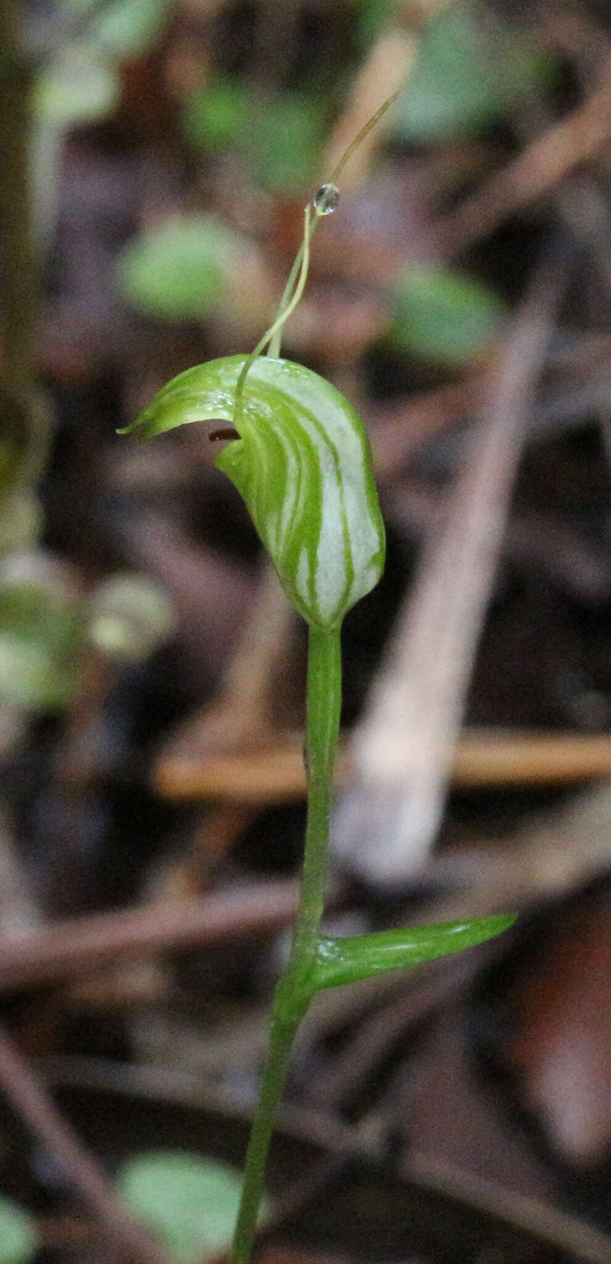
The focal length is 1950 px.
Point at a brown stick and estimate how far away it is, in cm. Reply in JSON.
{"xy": [443, 628], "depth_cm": 18.9}
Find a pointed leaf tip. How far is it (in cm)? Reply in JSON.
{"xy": [397, 948], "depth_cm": 11.3}
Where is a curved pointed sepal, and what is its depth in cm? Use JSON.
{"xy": [291, 474], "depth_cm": 11.0}
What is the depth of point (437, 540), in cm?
20.0
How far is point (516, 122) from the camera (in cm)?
27.1
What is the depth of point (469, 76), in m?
0.27
